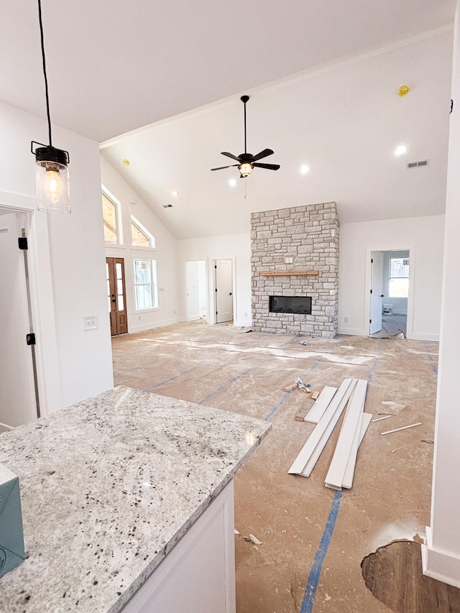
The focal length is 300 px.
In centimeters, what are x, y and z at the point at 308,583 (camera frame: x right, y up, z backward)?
(39, -139, -151)

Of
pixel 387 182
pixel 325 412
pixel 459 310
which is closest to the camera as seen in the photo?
pixel 459 310

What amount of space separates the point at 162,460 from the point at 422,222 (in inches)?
294

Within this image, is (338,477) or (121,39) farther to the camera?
(338,477)

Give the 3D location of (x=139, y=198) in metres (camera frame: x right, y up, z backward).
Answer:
(-2.51, 3.00, -8.45)

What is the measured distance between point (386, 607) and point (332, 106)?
5811 mm

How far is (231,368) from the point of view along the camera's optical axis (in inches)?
195

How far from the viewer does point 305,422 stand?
3.12m

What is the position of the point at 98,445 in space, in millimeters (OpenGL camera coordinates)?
(-485, -516, -1121)

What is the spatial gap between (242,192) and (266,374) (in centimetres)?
462

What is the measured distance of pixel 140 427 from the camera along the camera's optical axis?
1262 mm

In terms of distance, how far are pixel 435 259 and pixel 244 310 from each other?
4784mm

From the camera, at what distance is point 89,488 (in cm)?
89

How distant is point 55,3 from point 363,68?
4.26 m

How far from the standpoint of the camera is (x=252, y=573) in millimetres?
1576

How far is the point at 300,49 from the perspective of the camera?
1.76 m

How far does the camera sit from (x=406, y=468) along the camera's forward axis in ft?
7.87

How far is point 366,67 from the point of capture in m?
4.15

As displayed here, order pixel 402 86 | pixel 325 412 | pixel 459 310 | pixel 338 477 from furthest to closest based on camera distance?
pixel 402 86 → pixel 325 412 → pixel 338 477 → pixel 459 310

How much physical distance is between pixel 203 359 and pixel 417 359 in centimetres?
374

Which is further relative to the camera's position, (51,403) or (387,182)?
(387,182)

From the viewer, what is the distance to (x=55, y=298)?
2.52 meters

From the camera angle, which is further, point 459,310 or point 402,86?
point 402,86
